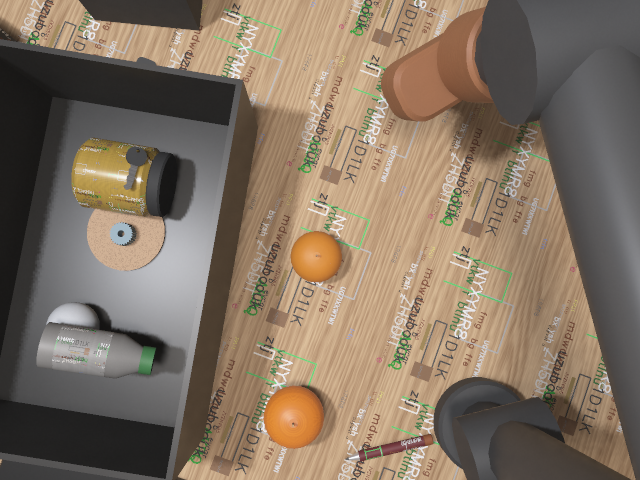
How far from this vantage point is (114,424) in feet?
2.186

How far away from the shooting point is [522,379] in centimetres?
70.9

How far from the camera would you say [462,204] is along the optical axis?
2.370ft

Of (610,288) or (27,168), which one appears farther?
(27,168)

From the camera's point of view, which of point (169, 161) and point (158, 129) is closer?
point (169, 161)

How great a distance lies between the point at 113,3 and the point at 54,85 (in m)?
0.117

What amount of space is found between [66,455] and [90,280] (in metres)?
0.223

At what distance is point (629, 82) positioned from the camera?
0.316 m

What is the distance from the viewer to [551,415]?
0.570m

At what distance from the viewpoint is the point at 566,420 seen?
2.319ft

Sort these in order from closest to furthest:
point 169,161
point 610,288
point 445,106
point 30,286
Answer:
point 610,288
point 445,106
point 169,161
point 30,286

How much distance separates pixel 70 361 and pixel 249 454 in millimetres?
236

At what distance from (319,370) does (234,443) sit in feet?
0.435

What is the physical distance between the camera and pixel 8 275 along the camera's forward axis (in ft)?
2.240

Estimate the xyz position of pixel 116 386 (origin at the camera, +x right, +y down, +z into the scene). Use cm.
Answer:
(-24.2, 17.4, 69.6)

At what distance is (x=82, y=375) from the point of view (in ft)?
2.282

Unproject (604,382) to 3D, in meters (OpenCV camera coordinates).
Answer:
(0.346, 0.173, 0.711)
